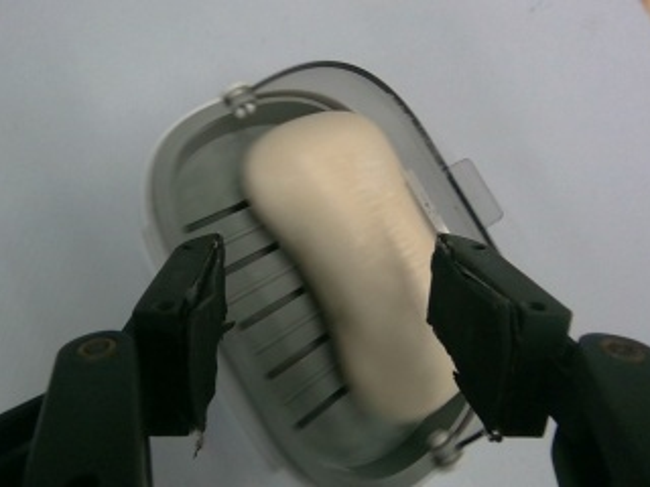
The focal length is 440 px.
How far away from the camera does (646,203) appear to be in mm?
215

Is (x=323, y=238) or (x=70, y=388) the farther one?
(x=323, y=238)

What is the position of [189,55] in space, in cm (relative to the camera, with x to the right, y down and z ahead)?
(-5.7, -8.0, 18.3)

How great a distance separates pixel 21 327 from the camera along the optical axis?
15.6 centimetres

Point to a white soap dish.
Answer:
(177, 203)

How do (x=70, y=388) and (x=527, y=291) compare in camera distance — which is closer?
(x=70, y=388)

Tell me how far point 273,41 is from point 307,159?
8.2 centimetres

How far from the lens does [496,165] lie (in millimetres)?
203

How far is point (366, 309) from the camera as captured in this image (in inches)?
4.93

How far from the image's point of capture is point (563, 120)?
213 mm

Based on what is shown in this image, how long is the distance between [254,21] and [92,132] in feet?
0.277

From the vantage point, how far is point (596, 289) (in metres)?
0.203

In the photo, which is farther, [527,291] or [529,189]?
[529,189]

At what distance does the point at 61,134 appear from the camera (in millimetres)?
169

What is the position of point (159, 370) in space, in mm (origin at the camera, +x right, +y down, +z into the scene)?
(-27, 21, 70)

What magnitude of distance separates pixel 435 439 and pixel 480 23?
0.605 feet

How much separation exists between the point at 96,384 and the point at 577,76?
24.2cm

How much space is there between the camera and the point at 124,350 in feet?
0.208
